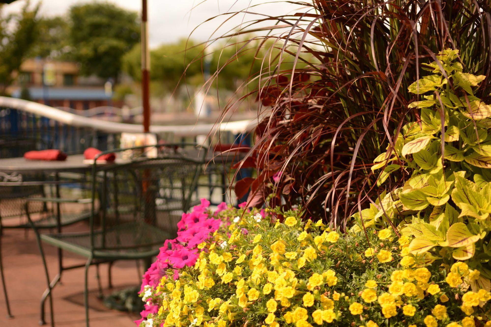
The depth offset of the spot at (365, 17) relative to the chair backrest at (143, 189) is -0.98 m.
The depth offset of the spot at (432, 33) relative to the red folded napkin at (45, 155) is -1.63 m.
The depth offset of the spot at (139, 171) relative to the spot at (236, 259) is 0.95 m.
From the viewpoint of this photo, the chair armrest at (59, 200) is 3.29 m away.
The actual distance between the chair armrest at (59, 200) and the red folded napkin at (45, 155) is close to 0.67 m.
